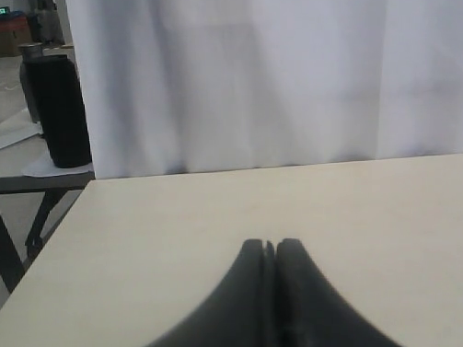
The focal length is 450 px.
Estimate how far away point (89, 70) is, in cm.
63.7
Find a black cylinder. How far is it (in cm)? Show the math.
Location: (53, 79)
Edges: (47, 56), (77, 165)
Size in the image = √((77 - 47)² + (165 - 56)²) = 113 px
Actual size ≈ 18.3 cm
Depth = focal length · actual size / size in the image = 450 · 18.3 / 113 = 72.9 cm
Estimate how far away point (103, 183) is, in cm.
68.8
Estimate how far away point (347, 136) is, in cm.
70.2
